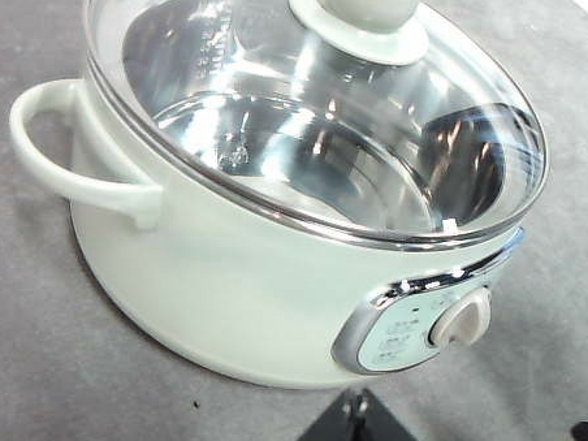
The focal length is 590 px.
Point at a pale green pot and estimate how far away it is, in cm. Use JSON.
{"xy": [230, 264], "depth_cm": 24.7}
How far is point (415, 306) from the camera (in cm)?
26.7
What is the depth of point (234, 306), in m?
0.263
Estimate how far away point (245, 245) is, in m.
0.238
